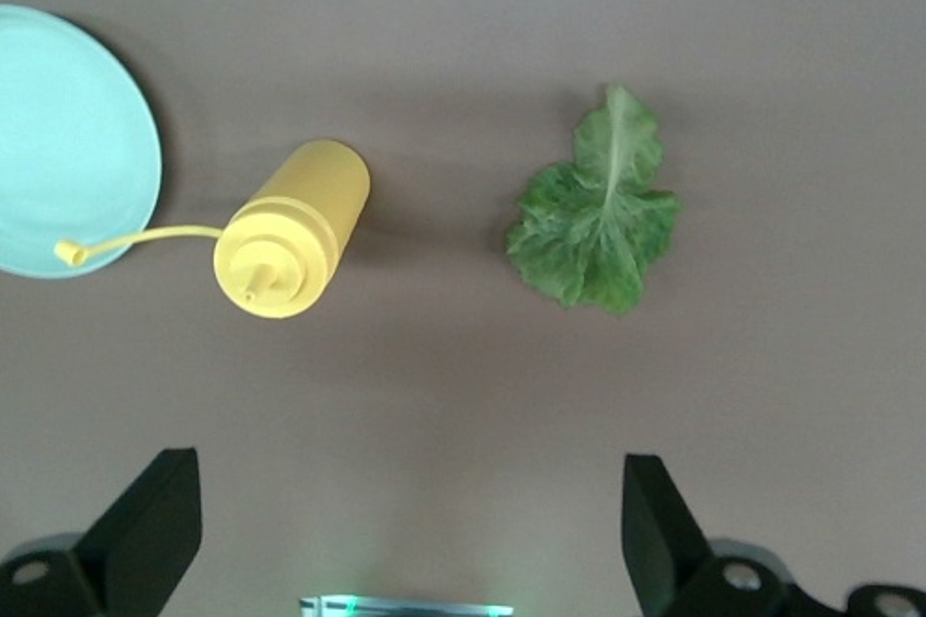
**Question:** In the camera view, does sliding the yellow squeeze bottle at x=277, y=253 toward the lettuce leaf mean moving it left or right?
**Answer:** Right.

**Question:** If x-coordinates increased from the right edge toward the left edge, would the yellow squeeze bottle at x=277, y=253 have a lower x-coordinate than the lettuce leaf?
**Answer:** No.

